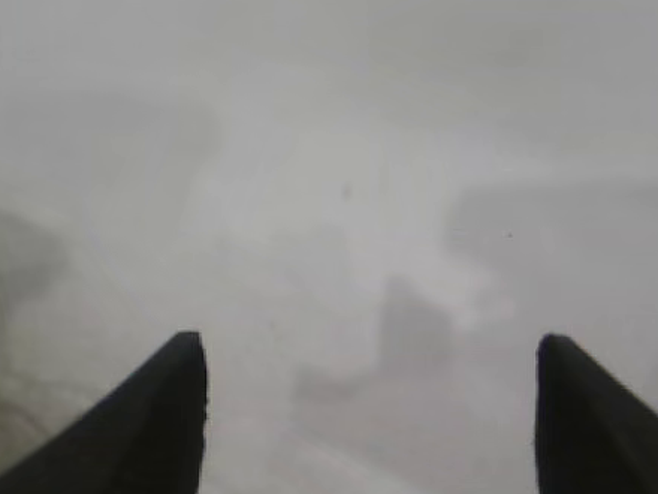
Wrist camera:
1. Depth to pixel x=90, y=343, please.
319 millimetres
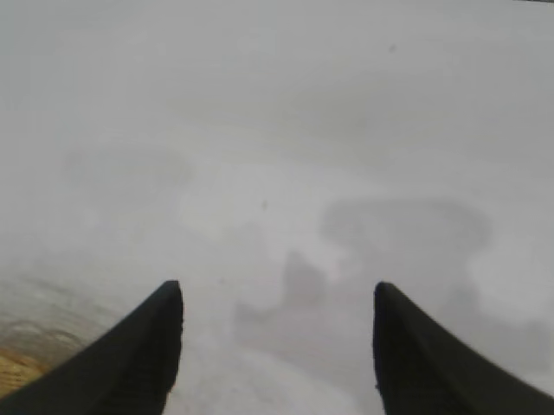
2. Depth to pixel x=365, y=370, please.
257 millimetres
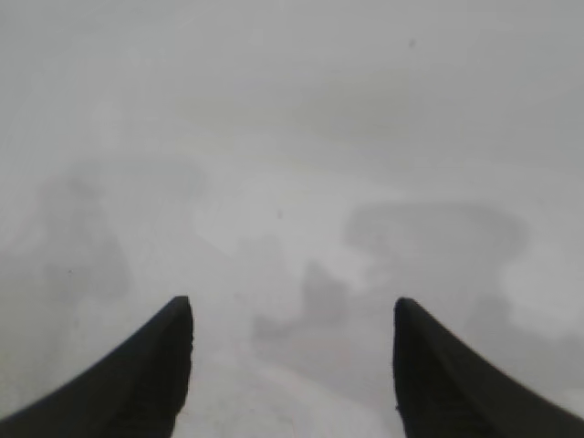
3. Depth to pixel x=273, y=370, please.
276 millimetres
